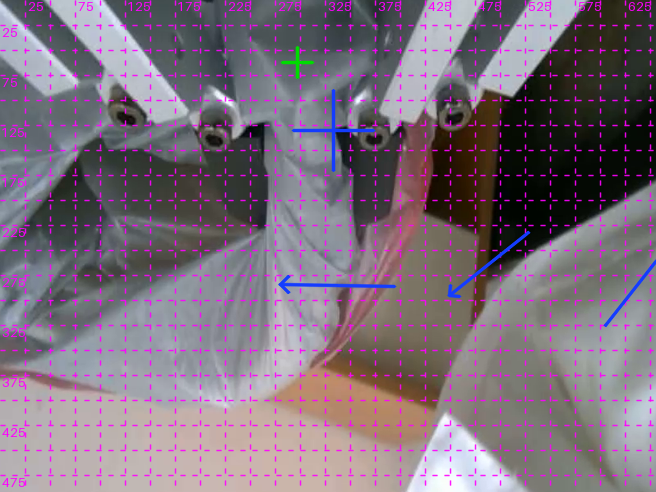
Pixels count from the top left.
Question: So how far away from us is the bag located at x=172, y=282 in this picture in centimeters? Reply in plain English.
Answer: It's 13.2 cm away.

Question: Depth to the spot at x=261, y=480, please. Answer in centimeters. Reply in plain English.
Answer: It's 65.9 cm away.

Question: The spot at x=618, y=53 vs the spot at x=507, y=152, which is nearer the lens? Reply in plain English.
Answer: The closer one is the spot at x=618, y=53.

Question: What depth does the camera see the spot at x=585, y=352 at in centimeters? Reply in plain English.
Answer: The depth is 24.4 cm.

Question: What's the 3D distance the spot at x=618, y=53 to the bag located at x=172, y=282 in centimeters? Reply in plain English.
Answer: Estimated: 62.1 cm.

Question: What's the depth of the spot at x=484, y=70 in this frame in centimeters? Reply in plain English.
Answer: 7.7 cm, roughly.

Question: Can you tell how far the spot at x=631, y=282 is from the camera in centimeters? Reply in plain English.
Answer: Somewhere near 23.1 cm.

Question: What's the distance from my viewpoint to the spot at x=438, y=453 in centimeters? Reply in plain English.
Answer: Somewhere near 22.2 cm.

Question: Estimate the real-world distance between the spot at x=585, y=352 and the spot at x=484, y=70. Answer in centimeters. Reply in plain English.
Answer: approx 22.7 cm

